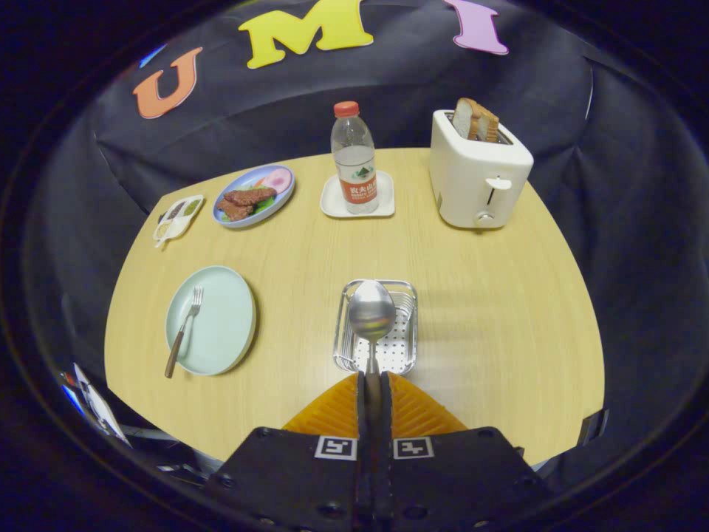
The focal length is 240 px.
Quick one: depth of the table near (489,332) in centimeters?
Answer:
Around 27.3 cm.
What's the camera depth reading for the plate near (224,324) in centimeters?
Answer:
Around 33.8 cm.
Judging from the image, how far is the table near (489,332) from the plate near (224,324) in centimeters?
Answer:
Around 40.2 cm.
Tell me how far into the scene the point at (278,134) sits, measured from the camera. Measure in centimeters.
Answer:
Around 60.8 cm.
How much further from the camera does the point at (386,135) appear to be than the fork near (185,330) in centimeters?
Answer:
Around 27.6 cm.
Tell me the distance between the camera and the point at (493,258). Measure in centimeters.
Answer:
Around 33.5 cm.
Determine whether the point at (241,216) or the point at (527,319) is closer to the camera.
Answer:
The point at (527,319).
